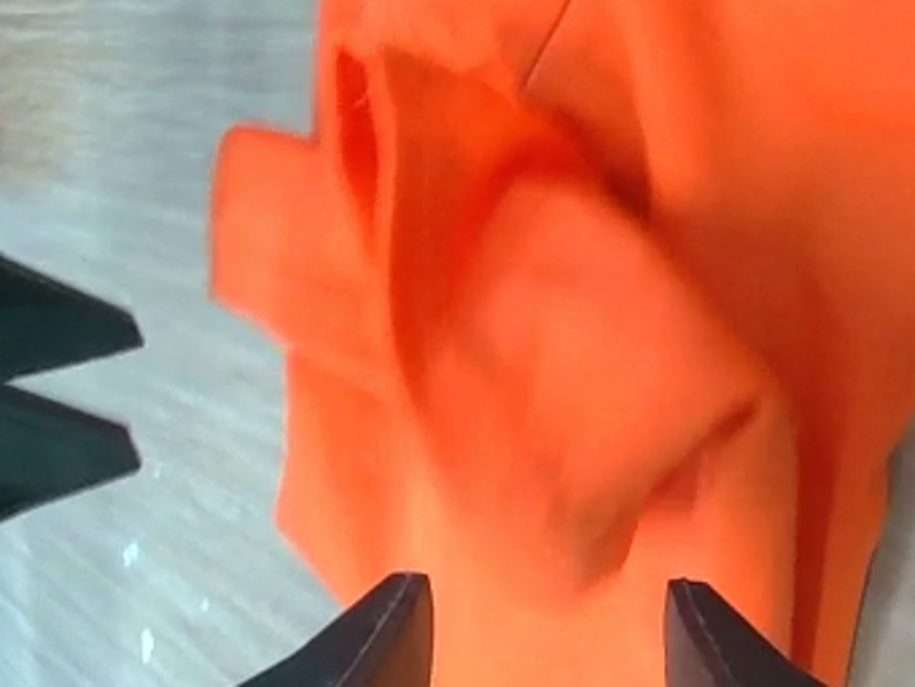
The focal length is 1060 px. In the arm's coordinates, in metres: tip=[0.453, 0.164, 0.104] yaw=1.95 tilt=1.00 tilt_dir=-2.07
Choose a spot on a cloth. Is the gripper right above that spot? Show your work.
Cloth: pixel (649, 214)
Spot straight below the gripper: (774, 540)
Gap right in the image ~ -0.036 m
Gap up in the image ~ 0.058 m
Image right, in the arm's axes = (cos(yaw), sin(yaw)) = (cos(1.95), sin(1.95)) = (-0.370, 0.929)
Image up, in the arm's axes = (-sin(yaw), cos(yaw)) = (-0.929, -0.370)
Move = gap right * image right + gap up * image up = -0.036 * (-0.370, 0.929) + 0.058 * (-0.929, -0.370) = (-0.041, -0.055) m
New position = tip + move = (0.453, 0.164) + (-0.041, -0.055) = (0.412, 0.109) m
Distance to move = sqrt((-0.041)**2 + (-0.055)**2) = 0.069 m
Lined up (within 0.02 m)? 0.069 >= 0.02, so no
